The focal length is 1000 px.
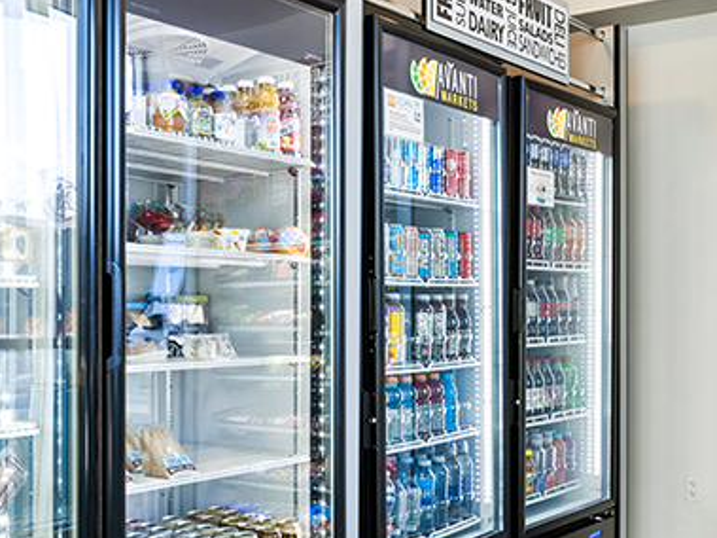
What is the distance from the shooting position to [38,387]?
7.75 ft

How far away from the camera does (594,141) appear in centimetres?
458

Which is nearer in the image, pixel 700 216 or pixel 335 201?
pixel 335 201

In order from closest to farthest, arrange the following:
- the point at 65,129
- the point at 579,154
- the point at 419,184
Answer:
1. the point at 65,129
2. the point at 419,184
3. the point at 579,154

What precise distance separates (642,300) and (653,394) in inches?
19.6

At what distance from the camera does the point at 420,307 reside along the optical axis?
379 cm

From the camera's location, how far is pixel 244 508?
3.14 metres

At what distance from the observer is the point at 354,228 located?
10.2 feet

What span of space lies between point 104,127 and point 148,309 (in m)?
0.67

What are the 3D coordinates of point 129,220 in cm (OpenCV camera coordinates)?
(-62, -13, 278)

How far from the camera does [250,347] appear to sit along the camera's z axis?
10.1 feet

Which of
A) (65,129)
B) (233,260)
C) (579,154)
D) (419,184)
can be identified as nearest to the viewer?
(65,129)

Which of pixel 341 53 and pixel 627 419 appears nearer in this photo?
pixel 341 53

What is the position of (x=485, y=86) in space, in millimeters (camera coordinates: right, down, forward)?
(500, -713, 3885)

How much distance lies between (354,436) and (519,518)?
1164 mm

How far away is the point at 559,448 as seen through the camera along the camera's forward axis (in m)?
4.49

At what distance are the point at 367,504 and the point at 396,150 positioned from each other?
48.0 inches

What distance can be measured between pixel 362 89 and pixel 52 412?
1489mm

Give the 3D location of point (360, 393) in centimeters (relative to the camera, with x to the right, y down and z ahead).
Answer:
(1, 41, 326)

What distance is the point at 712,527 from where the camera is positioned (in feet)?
16.1

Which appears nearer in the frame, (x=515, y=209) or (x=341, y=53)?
(x=341, y=53)

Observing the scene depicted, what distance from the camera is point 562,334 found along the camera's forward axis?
14.7 ft

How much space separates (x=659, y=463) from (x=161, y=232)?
130 inches
